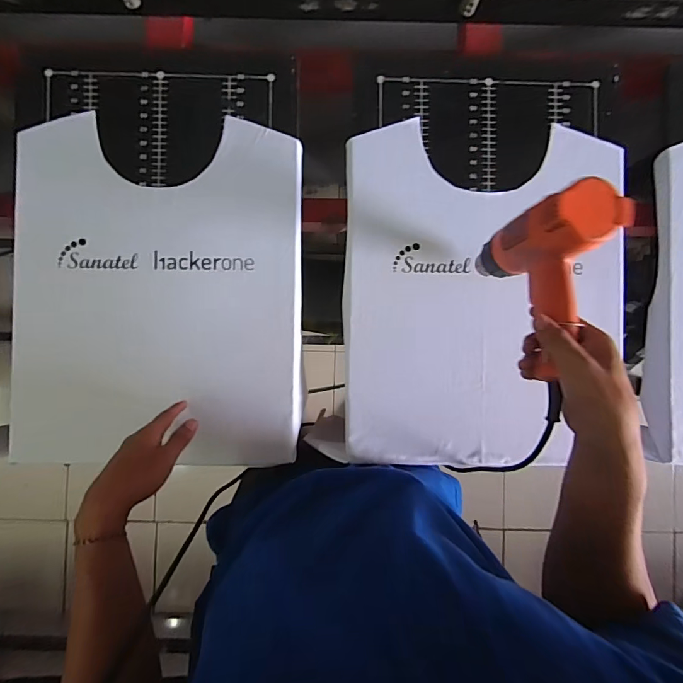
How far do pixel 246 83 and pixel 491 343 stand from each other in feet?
1.723

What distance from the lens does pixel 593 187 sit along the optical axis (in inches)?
14.48

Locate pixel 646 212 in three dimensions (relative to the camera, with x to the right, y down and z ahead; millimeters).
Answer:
(490, -207, 668)

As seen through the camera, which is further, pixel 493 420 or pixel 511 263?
pixel 493 420

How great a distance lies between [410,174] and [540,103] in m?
0.234

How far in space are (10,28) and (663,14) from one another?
3.245ft

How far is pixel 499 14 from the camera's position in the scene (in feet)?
2.278

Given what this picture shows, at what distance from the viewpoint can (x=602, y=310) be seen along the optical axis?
0.612 meters

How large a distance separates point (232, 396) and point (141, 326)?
6.54 inches

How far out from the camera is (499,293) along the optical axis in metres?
0.604

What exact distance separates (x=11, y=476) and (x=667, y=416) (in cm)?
212.8

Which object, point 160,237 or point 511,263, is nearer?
point 511,263

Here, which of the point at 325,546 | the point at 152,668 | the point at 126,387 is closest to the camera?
the point at 325,546

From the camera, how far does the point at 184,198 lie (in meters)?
0.609

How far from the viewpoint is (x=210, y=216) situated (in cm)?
60.9

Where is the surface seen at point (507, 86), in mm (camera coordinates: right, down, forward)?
(257, -396, 643)

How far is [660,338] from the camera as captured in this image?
63.8 cm

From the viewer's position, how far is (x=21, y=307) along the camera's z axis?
59.0 centimetres

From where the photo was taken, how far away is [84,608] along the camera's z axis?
38.0cm

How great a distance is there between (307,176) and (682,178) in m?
1.236

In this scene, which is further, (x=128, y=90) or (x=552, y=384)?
(x=128, y=90)

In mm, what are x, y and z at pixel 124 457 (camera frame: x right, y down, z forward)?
(-236, 126, 452)

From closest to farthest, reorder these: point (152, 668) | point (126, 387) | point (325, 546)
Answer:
1. point (325, 546)
2. point (152, 668)
3. point (126, 387)
